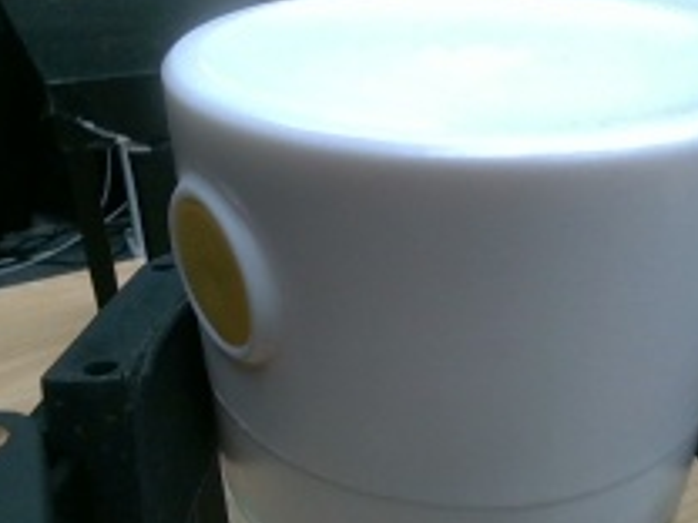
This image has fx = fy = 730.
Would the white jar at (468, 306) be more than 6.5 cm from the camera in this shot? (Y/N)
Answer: N.
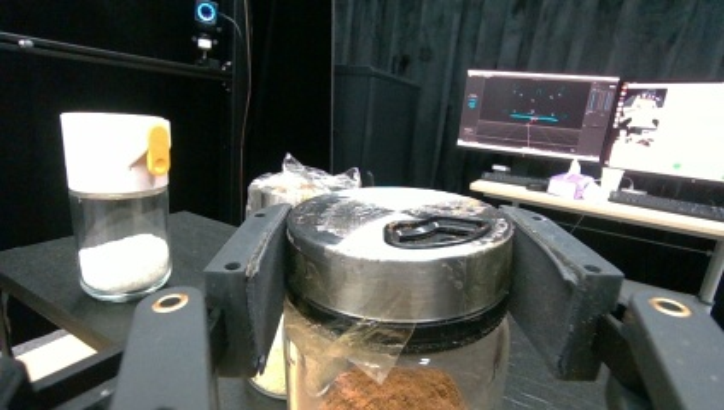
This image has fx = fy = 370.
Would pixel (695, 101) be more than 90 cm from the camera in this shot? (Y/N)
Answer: Y.
